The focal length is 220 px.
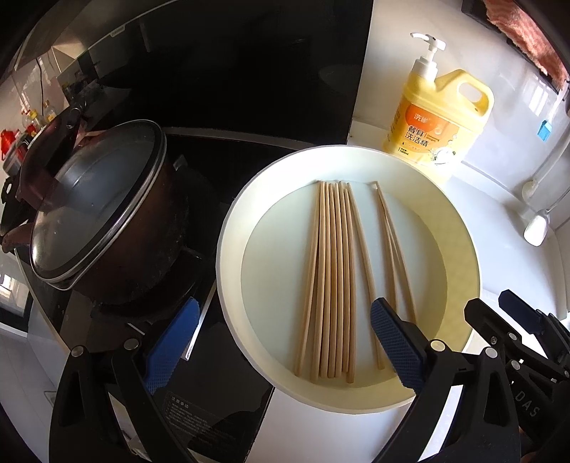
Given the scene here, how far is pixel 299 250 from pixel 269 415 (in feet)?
0.634

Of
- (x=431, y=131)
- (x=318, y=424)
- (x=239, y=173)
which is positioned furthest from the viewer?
(x=239, y=173)

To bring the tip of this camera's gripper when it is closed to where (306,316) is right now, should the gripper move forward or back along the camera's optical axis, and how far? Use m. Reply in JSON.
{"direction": "forward", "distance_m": 0.078}

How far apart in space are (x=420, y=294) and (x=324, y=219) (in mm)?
151

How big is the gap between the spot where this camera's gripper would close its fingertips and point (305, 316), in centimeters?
9.3

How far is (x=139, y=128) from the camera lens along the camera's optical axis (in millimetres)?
164

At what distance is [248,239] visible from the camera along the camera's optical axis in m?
0.250

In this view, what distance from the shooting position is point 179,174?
272 millimetres

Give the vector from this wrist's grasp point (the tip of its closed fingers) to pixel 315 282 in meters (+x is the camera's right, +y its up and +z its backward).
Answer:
(0.033, -0.012, -0.098)

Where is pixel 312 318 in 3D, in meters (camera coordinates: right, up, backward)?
(0.028, -0.082, -0.210)

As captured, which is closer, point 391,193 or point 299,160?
point 299,160

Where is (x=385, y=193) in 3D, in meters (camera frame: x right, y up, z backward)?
(0.142, 0.062, -0.281)

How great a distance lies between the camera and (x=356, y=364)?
0.612 feet

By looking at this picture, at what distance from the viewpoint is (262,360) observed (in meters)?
0.160

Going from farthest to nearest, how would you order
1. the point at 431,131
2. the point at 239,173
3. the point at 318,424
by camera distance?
1. the point at 239,173
2. the point at 431,131
3. the point at 318,424

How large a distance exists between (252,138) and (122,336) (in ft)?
1.268

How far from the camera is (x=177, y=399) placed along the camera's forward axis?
7.21 inches

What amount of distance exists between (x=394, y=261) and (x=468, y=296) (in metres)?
0.106

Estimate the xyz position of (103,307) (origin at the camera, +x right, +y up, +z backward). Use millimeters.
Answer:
(-216, -82, -182)

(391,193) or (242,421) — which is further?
(391,193)

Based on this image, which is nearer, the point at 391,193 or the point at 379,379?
the point at 379,379

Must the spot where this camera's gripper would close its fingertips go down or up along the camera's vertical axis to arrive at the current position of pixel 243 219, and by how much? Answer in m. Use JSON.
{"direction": "up", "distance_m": 0.054}

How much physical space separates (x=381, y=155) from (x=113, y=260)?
301 millimetres

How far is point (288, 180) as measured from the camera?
262 mm

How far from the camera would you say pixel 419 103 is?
0.206 metres

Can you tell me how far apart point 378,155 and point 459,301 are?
208mm

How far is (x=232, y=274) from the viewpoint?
20.8 cm
